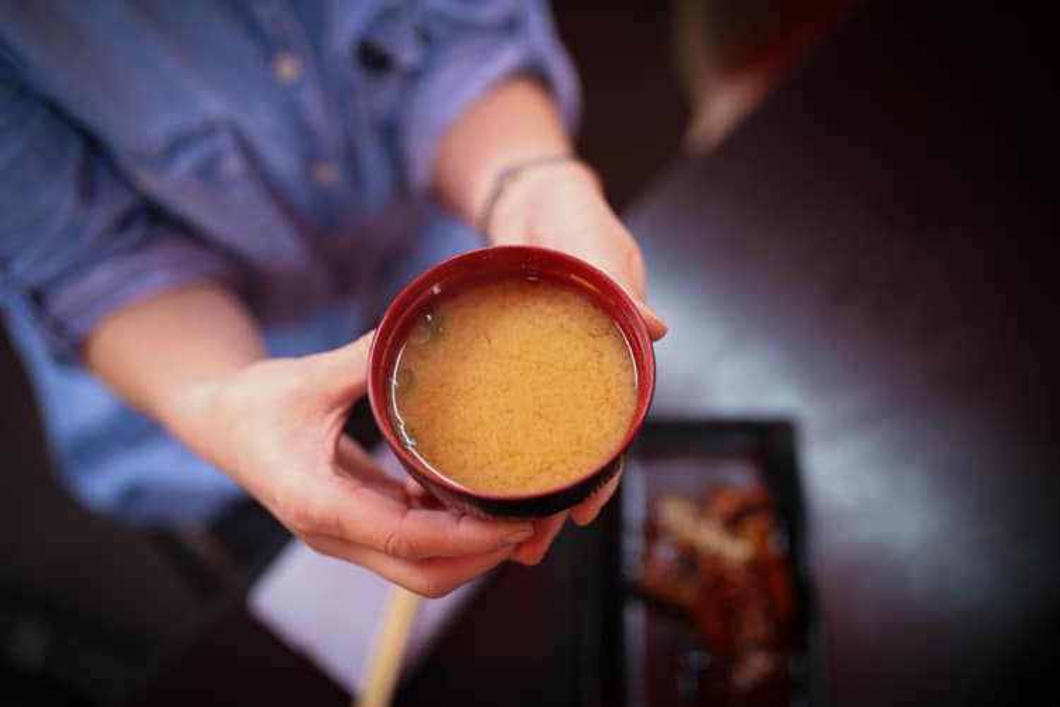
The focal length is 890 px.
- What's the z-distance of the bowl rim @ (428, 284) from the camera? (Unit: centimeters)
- 33.0 centimeters
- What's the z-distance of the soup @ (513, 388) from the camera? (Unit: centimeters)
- 33.4 centimeters
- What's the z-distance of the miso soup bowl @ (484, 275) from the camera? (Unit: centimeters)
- 34.3 centimeters
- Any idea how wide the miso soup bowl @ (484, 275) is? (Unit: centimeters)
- 10.5 centimeters
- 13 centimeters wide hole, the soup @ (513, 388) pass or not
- yes
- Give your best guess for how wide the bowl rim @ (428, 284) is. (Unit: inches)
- 4.1 inches
